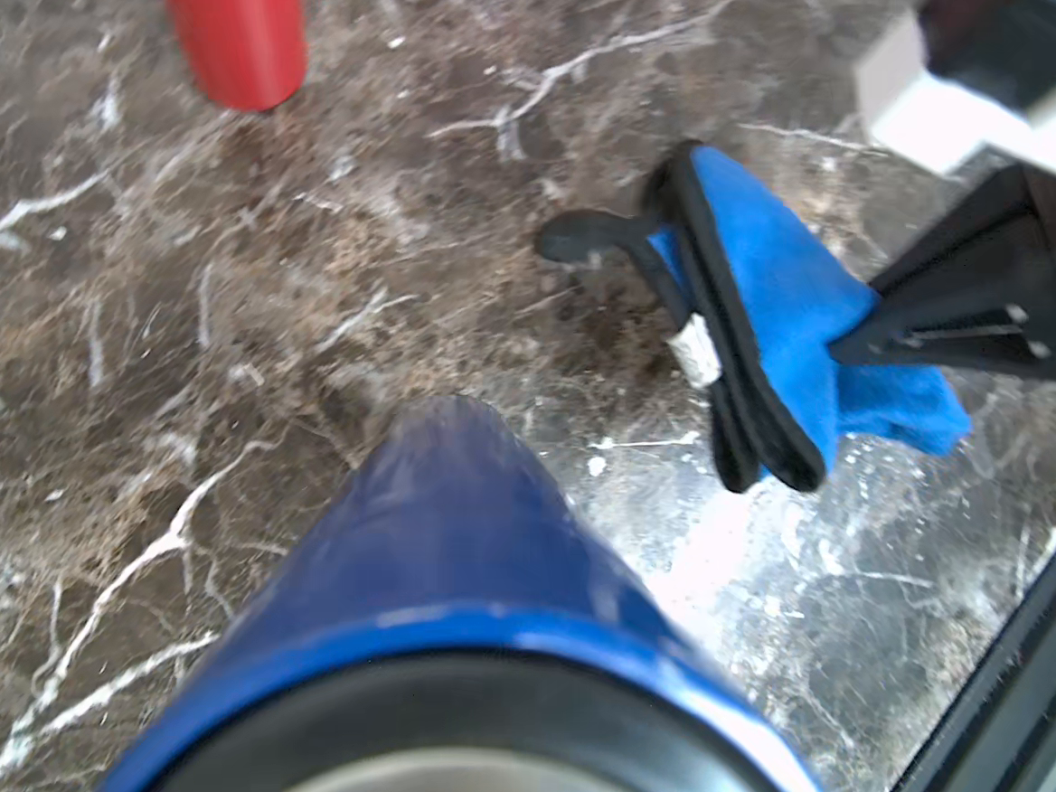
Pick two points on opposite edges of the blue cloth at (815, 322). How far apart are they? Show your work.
Real span ~ 14.5 cm
Endpoints: (694, 151), (899, 440)
Span in the image = sqrt((899 - 694)**2 + (440 - 151)**2) = 354 px
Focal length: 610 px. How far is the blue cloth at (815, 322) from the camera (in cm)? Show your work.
Distance from the camera = focal length * real span / span in the image = 610 * 14.5 / 354 = 25.0 cm
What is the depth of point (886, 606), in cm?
33.6
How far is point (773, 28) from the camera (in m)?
0.40
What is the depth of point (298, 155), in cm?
33.5
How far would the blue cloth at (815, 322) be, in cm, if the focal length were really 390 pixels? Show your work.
Distance from the camera = focal length * real span / span in the image = 390 * 14.5 / 354 = 16.0 cm
